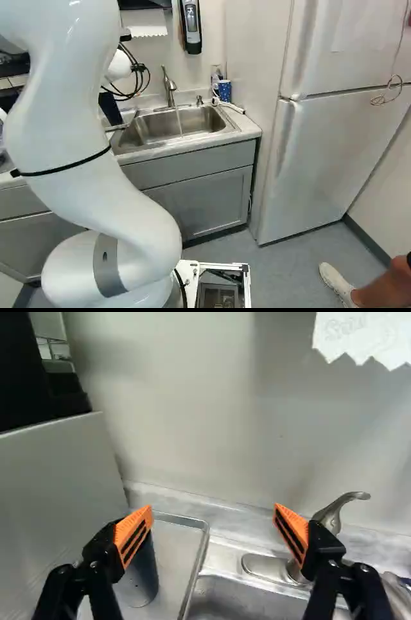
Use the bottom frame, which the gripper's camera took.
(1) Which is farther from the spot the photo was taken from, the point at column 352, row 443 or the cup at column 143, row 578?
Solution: The point at column 352, row 443, by depth.
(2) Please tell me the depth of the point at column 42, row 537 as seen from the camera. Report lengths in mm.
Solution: Somewhere near 248 mm.
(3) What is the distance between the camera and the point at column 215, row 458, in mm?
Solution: Its depth is about 389 mm.
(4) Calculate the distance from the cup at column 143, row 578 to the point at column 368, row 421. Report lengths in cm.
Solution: Best guess: 49 cm.
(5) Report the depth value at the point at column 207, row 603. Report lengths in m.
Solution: The depth is 0.36 m.
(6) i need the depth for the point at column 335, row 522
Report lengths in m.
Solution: I'd estimate 0.27 m.
